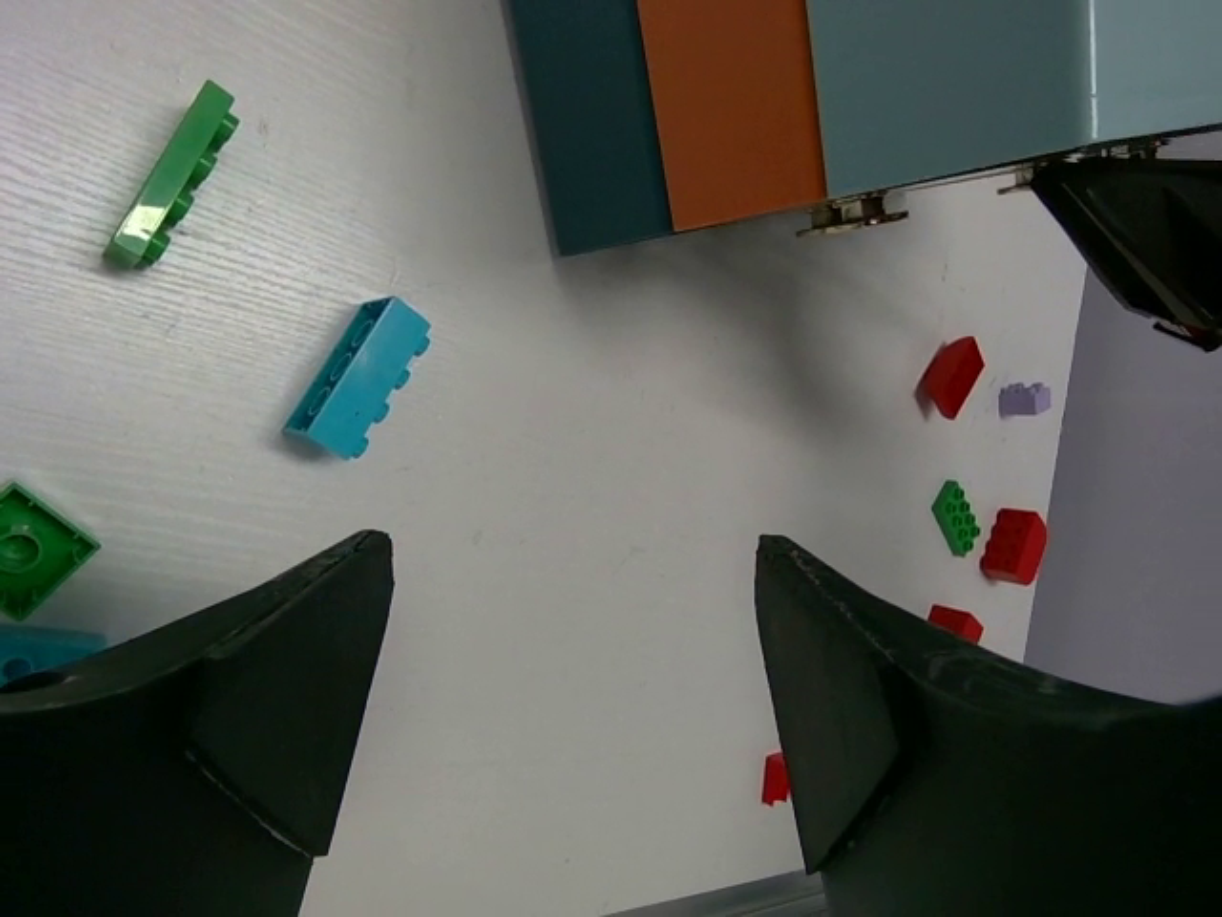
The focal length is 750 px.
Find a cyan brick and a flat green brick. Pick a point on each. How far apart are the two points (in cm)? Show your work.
Cyan brick: pixel (358, 375), depth ≈ 28.3 cm
Flat green brick: pixel (172, 172), depth ≈ 24.6 cm
Gap across the image ≈ 8.0 cm
Depth gap = 28.3 - 24.6 = 3.7 cm
Total distance = sqrt(gap across the image^2 + depth gap^2) = sqrt(8.0^2 + 3.7^2) = 8.8 cm
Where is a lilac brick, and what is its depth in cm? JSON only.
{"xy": [1024, 400], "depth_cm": 65.8}
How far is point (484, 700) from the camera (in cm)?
36.5
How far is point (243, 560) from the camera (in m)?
0.292
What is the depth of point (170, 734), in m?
0.074
